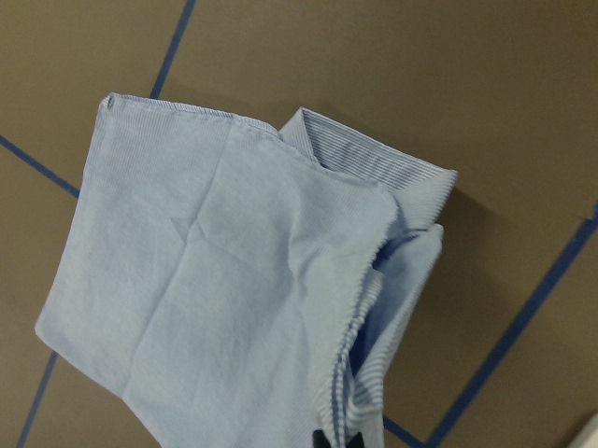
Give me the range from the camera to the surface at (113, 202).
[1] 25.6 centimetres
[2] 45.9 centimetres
[2]

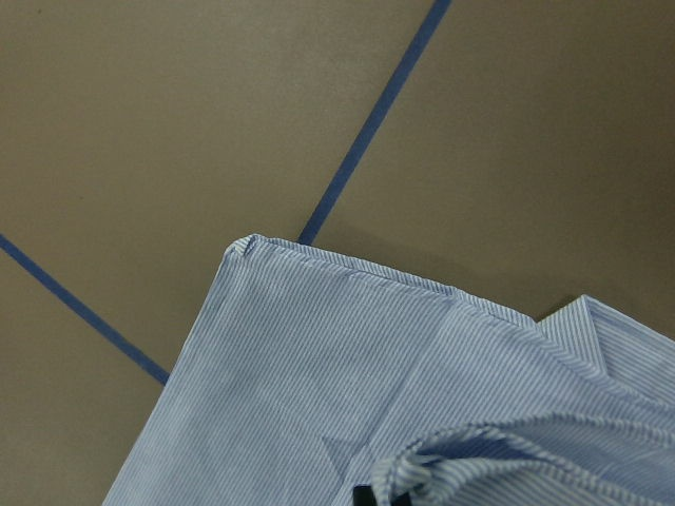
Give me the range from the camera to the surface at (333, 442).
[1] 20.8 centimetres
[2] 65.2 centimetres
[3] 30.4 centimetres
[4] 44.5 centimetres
[3]

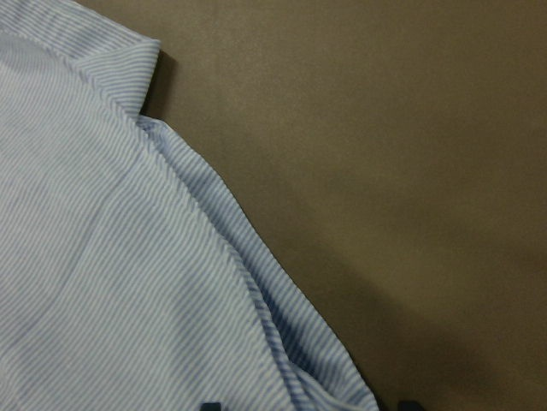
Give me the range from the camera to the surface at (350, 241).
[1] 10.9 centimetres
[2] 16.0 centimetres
[2]

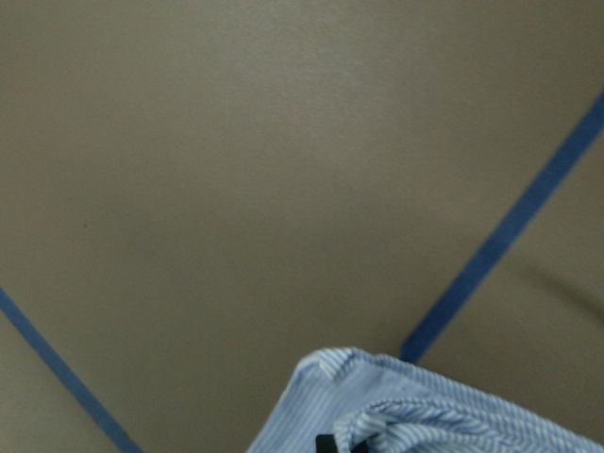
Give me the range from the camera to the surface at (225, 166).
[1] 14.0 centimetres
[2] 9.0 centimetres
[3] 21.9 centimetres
[3]

